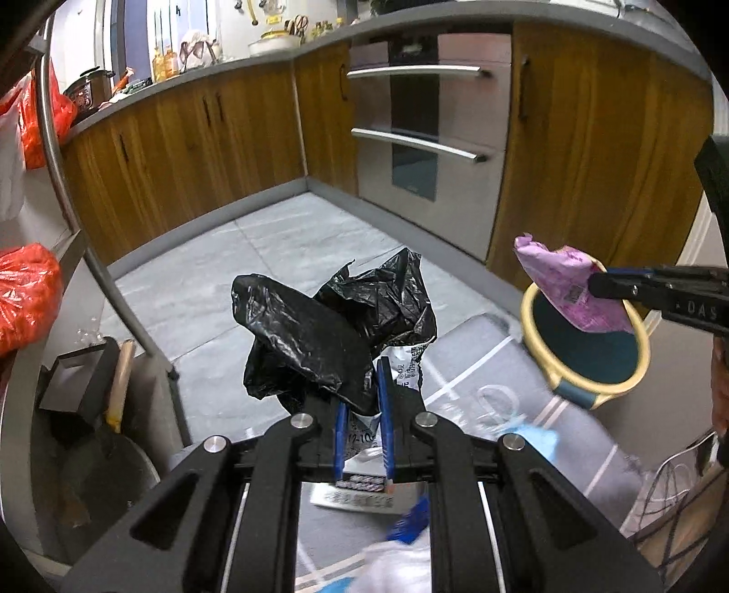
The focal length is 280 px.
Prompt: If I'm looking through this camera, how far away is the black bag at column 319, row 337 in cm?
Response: 10.3

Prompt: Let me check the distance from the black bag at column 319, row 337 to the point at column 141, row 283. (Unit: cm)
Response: 129.9

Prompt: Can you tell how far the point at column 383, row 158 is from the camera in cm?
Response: 85.3

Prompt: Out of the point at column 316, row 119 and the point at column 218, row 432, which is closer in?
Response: point at column 218, row 432

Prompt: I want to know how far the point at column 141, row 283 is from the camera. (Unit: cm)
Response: 96.9

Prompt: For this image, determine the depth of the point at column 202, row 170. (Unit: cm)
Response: 103.9

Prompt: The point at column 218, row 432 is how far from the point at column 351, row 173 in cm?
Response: 100.6

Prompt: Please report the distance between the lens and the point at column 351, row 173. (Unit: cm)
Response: 105.0

